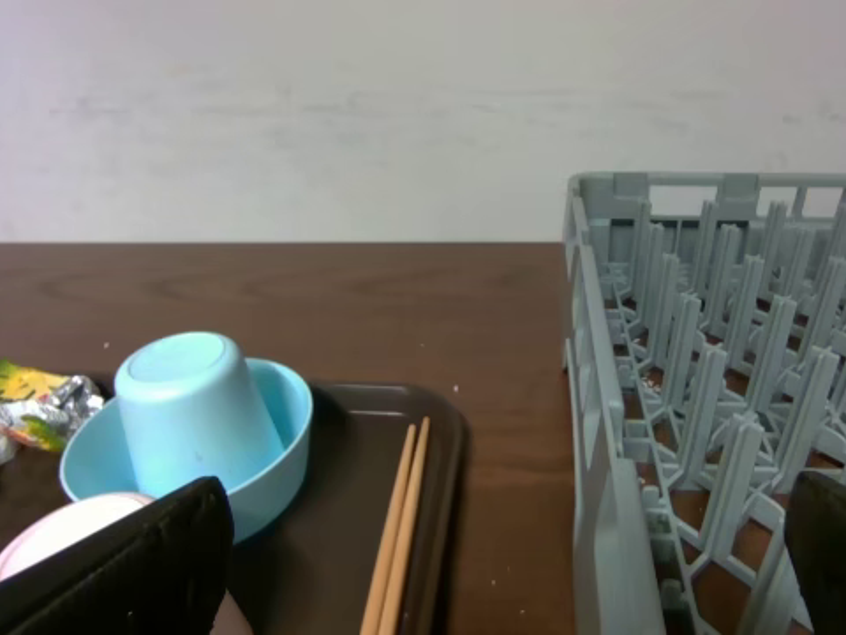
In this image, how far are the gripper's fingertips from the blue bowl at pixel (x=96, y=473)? 275 mm
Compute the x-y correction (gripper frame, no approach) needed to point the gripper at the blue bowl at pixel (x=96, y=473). left: 199 mm / down: 117 mm
